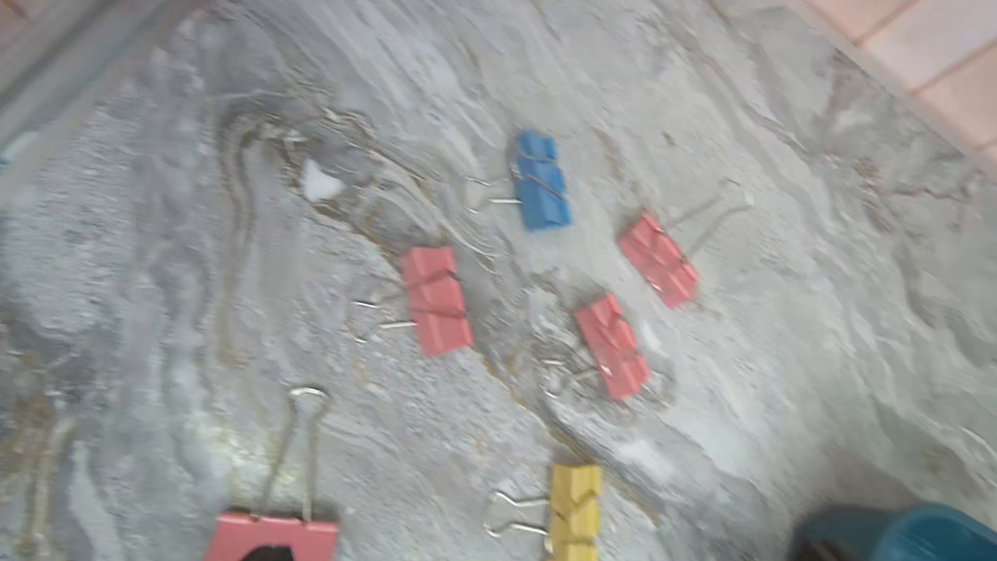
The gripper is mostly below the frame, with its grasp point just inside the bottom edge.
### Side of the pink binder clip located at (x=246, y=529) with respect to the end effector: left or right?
left

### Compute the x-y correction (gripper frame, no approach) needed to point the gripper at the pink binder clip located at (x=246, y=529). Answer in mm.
130 to the left, 114 down

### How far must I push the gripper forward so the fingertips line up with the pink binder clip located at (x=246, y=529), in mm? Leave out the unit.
94

